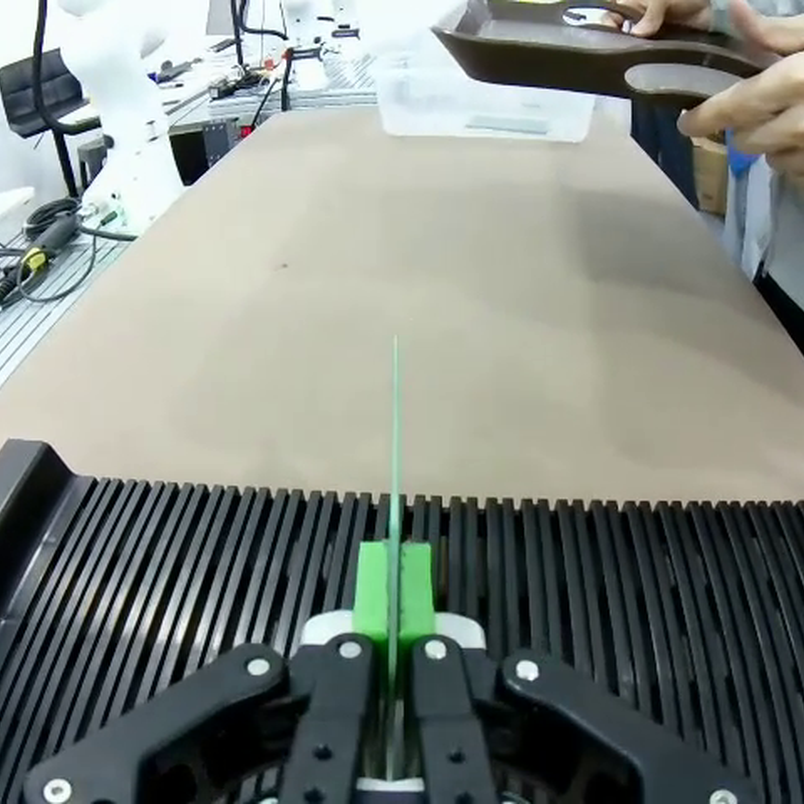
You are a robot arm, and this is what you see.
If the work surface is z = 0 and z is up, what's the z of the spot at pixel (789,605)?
2.4 centimeters.
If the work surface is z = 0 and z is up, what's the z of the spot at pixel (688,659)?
2.2 centimeters.
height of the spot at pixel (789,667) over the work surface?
2.4 centimeters.
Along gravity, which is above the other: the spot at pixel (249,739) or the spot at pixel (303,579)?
The spot at pixel (249,739).
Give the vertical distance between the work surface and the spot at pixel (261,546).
2.4 centimeters.
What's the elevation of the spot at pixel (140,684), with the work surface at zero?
2.4 centimeters.
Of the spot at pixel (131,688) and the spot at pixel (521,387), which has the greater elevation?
The spot at pixel (131,688).
